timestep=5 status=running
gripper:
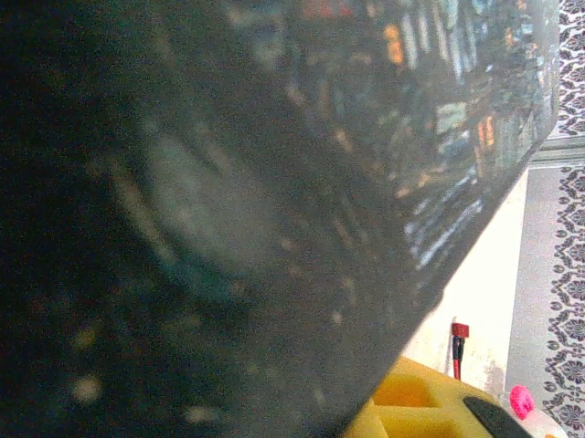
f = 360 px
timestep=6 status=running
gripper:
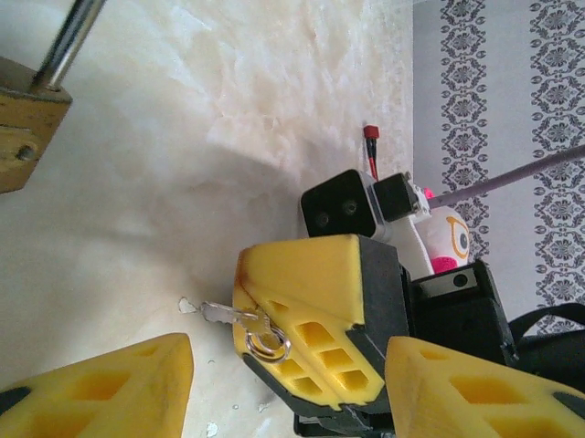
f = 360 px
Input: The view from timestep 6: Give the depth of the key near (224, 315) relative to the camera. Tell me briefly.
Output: 12.5 centimeters.
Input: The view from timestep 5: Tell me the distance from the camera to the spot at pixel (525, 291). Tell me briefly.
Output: 57.7 centimeters, roughly.
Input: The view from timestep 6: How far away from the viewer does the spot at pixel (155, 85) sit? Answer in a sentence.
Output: It's about 12.3 centimeters away.
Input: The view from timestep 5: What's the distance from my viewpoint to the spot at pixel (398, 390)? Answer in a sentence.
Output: I'd estimate 7.2 centimeters.
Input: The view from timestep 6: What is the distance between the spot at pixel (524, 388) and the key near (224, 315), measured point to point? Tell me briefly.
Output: Estimated: 8.8 centimeters.
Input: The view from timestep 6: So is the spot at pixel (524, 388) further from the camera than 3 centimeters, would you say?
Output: yes
